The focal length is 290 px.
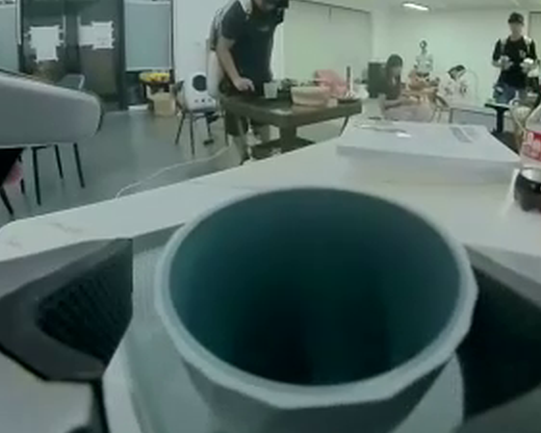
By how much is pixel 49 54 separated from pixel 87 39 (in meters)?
0.686

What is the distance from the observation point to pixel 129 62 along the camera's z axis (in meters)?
4.282

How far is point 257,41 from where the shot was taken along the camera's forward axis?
1.622 meters

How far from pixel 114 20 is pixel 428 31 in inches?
254.93

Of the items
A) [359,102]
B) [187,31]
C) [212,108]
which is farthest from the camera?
[187,31]

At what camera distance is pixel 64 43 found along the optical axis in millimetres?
3534

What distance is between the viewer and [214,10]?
14.406ft

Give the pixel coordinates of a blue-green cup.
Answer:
(309, 337)

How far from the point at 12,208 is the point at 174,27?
4.144 meters

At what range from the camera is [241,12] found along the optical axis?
1480 mm

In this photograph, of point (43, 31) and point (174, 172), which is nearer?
point (174, 172)

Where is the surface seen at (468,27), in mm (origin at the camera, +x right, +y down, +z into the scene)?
(4210, -3560, 4381)

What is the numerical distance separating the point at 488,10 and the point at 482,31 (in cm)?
46.2

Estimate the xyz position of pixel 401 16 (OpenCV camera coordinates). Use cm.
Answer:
(315.7, -445.5, 528.0)

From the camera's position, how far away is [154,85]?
4565 mm

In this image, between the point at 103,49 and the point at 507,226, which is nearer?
the point at 507,226

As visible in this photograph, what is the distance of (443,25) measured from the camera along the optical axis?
15.447ft

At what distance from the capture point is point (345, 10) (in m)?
5.430
